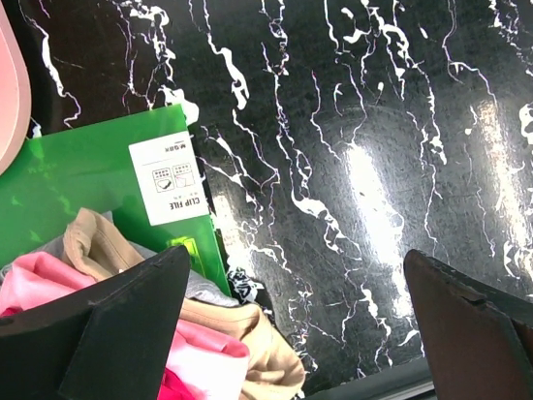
1. Which way should the green packet at (66, 171) slide to get closer to the centre of the photo, right or left?
right
2. Suppose you stand behind the camera facing the same way. Which shoulder, left or right, is the white label at (163, 160) closer to?
left
3. Which direction, left or right from the camera's perspective, does the green packet at (66, 171) travel if someone pushes it directly toward the white label at (163, 160)?
right
